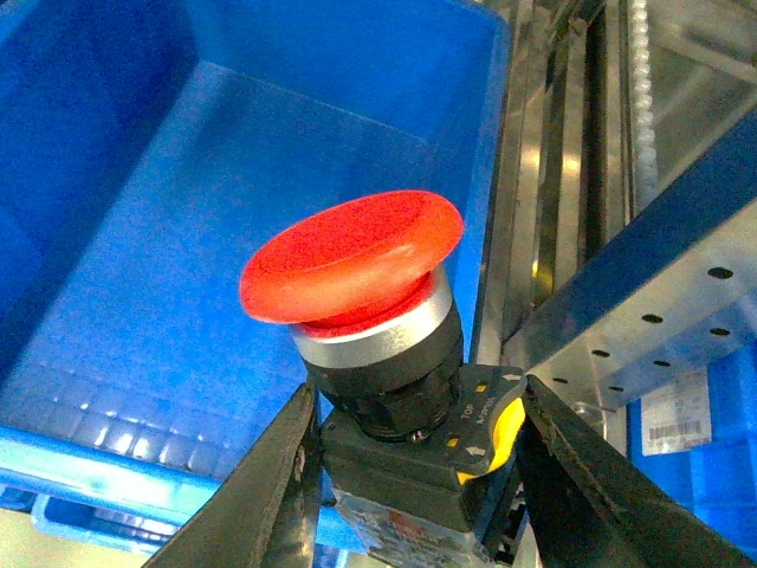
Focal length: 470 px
Query: For a two-finger grasp, how wide is the red mushroom-cap push-button in meters? Answer in a sentence.
Result: The true width of the red mushroom-cap push-button is 0.033 m.
Query: Pick the farther one: the red mushroom-cap push-button or the large deep blue plastic box. Answer in a sentence.
Result: Measured from the camera, the farther of the red mushroom-cap push-button and the large deep blue plastic box is the large deep blue plastic box.
